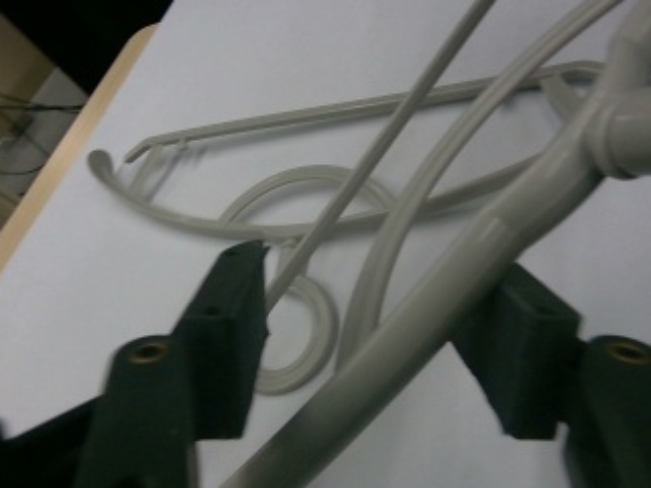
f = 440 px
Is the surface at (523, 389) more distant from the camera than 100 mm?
No.
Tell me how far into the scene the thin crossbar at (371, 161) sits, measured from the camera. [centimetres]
Approximately 24.5 cm.
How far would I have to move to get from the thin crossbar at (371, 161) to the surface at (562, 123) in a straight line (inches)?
Approximately 4.0 in.
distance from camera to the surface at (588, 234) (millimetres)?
Approximately 196 mm.
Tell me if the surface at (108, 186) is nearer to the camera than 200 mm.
No.
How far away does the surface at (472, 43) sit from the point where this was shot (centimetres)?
Approximately 28.7 cm.
